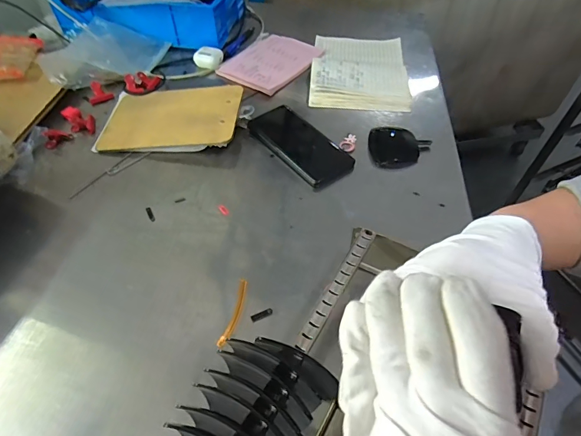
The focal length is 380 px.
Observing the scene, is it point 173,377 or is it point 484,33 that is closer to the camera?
point 173,377

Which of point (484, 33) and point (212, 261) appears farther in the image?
point (484, 33)

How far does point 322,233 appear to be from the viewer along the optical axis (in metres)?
0.481

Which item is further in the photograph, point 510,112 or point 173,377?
point 510,112

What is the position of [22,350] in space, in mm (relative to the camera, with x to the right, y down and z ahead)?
(-268, 132, 382)

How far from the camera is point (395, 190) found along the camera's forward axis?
20.75 inches

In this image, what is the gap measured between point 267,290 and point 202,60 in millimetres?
482

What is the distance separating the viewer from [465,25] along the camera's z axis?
4.127ft

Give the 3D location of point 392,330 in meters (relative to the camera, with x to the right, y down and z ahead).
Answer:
(0.049, 0.055, 0.186)

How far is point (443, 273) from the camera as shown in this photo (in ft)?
0.736

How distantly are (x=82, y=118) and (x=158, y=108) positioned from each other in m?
0.120

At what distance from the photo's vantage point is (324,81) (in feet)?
2.170

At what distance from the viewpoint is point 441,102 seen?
62.4cm

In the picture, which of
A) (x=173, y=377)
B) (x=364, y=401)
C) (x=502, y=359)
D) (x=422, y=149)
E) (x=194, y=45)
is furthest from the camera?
(x=194, y=45)

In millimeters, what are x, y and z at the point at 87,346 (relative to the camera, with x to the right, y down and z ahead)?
(-203, 129, 382)

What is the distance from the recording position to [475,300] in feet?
0.579

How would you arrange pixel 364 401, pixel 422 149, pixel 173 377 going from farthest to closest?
pixel 422 149 → pixel 173 377 → pixel 364 401

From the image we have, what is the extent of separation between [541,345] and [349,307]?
0.321 ft

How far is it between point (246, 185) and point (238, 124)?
122mm

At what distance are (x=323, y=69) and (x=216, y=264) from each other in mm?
418

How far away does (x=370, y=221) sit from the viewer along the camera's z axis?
49.0 centimetres

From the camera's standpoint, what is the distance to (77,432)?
0.335 meters

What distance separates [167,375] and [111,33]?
665 mm
